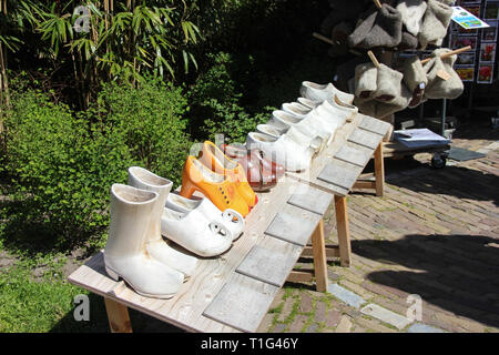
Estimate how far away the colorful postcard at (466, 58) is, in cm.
717.8
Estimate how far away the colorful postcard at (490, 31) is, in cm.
716.0
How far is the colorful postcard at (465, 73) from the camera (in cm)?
712.9
